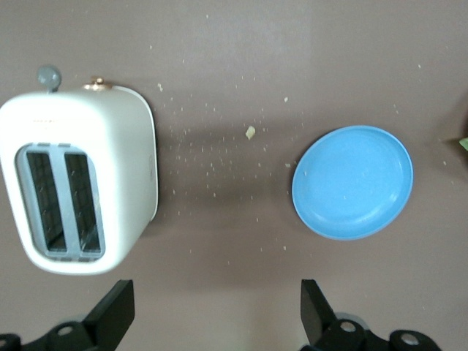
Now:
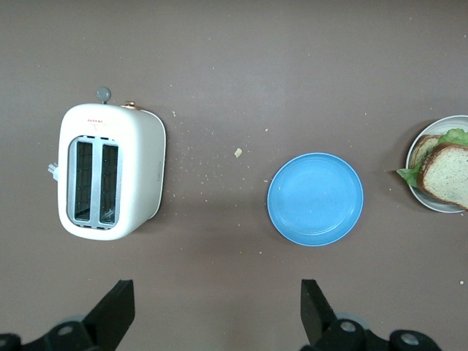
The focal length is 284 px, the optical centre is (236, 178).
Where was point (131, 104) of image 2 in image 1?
[99, 81]
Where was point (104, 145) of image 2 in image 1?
[67, 155]
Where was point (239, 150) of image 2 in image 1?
[251, 128]
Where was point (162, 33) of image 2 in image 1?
out of view
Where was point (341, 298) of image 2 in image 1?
[378, 288]
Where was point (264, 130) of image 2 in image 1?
[283, 100]
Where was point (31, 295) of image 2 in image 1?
[25, 312]
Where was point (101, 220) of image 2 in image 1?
[83, 249]
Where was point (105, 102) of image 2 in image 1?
[55, 89]
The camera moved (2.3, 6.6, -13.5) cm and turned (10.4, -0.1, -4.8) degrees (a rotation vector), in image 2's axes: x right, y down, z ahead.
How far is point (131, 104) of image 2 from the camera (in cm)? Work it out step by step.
In image 1: (99, 81)
Lens distortion: small
Corrected for the turn = (99, 81) rotated by (-10.4, 0.1, 4.8) degrees = (112, 125)
Disparity in y = 125 - 104 = 21 px
Pixels from centre = 125 - 178 = -53 px
Depth = (focal length * move down - pixels from centre * move ahead) / disparity = (284 * 6.6 - (-53) * (-13.5)) / 21 = (1874.4 - 715.5) / 21 = 1158.9 / 21 = 55.2 cm
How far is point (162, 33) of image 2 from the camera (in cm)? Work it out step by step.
In image 1: out of view, so can't triangulate
Depth by eye ≈ 56.8 cm
